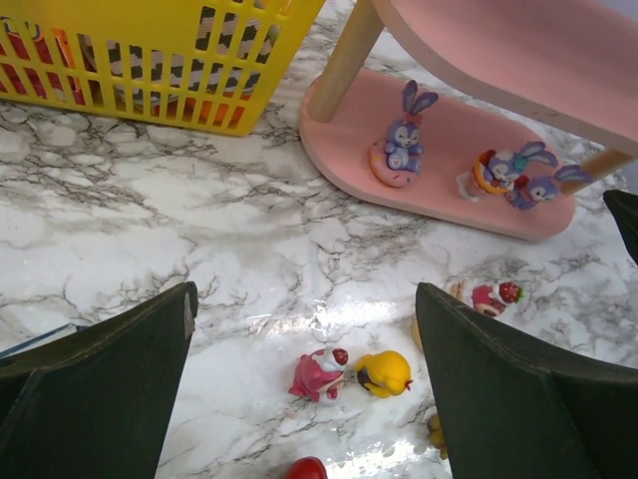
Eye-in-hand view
The lateral shift required before the jaws line up with the yellow toy at x=384, y=373 is 0.06m to the right.
The gap between the jaw tips and the wooden post at x=364, y=27 is about 0.26m.
The gap between the jaw tips and the pink toy at x=320, y=369 is about 0.17m.
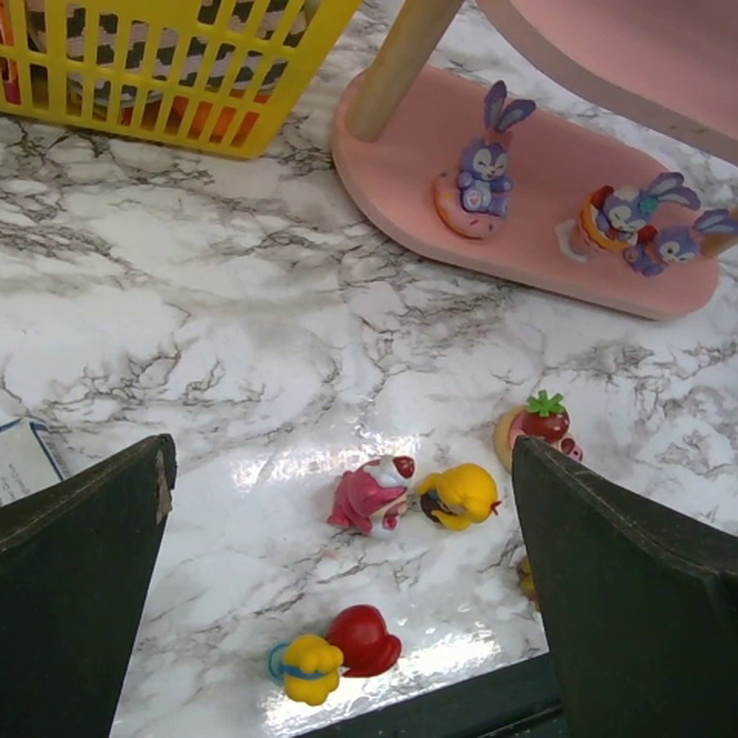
The lateral shift required before the jaws line up with the yellow figurine at x=460, y=495 is 0.06m to the right.
The gap between the jaw tips and the wooden post at x=415, y=34 is about 0.31m.
The gap between the jaw tips and the purple rabbit at x=483, y=183 is about 0.34m.
